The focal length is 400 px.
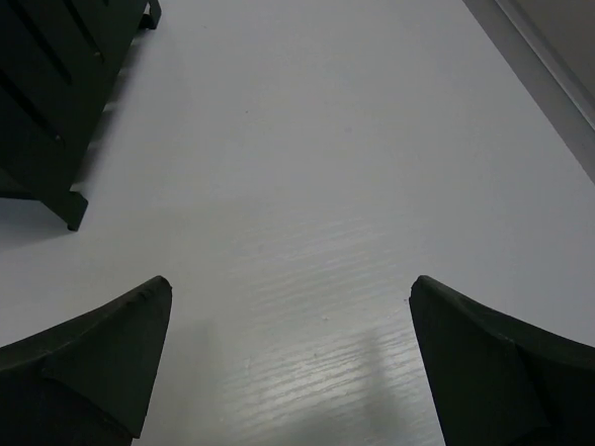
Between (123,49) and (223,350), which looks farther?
(123,49)

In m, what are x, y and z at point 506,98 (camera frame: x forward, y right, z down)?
(0.262, 0.138, -0.082)

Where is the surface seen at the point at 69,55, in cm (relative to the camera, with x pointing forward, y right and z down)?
(20.6, -12.0, -8.8)

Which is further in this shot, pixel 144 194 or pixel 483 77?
pixel 483 77

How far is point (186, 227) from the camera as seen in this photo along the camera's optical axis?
0.225 metres

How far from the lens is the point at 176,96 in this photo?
0.269 m

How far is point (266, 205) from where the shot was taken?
0.755 ft

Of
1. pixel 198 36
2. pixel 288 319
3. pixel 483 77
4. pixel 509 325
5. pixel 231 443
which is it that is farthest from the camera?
pixel 198 36

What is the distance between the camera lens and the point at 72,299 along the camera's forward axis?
20.7cm

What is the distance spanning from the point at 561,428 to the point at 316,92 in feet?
0.781

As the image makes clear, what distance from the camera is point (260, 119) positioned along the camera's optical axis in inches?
10.19

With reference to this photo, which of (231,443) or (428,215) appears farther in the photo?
(428,215)

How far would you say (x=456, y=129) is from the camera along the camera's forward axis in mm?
251

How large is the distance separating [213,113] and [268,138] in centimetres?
4.3

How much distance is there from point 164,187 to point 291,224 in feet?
0.263

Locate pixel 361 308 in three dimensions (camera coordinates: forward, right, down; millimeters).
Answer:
(202, 33, 44)

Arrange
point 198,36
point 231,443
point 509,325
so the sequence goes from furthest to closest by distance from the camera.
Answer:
1. point 198,36
2. point 231,443
3. point 509,325

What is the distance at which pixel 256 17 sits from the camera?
0.303 metres

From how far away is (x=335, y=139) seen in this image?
0.250 meters

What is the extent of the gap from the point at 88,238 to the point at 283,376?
134 mm

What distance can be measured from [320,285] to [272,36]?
0.631ft

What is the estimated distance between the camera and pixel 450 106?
0.260 m

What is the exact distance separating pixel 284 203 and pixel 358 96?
0.094 meters
